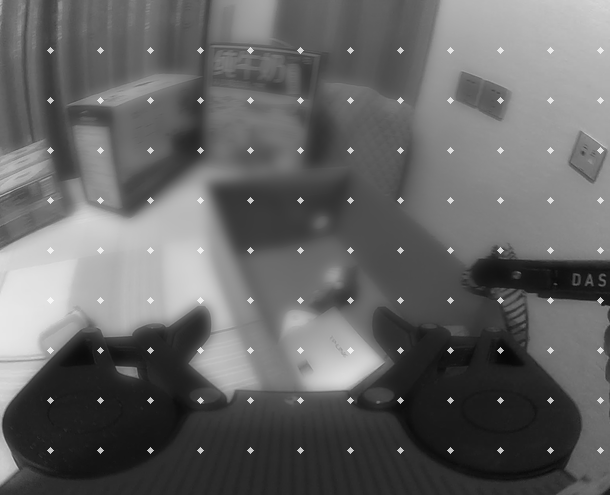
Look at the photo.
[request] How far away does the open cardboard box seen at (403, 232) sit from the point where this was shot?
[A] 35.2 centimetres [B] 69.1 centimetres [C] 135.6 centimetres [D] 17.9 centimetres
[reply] A
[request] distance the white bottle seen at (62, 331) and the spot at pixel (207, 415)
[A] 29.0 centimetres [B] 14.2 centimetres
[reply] A
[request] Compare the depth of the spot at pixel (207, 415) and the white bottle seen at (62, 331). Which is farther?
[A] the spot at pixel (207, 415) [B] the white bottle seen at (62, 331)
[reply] B
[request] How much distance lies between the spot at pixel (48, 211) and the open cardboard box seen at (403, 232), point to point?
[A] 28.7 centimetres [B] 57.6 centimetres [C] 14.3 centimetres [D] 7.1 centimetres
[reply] B
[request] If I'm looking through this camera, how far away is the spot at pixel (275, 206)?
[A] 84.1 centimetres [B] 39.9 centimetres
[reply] B
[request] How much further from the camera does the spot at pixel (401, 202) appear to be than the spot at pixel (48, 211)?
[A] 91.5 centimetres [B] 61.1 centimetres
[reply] B
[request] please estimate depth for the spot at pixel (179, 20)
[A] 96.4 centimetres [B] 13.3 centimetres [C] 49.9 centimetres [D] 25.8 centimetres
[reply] A
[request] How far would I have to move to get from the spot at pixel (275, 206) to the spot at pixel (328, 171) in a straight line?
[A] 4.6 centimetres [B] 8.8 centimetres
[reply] B
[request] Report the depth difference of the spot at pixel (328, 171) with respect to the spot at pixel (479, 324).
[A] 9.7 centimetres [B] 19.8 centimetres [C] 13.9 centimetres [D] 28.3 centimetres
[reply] C
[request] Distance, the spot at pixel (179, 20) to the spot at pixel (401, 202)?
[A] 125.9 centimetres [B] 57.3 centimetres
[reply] A
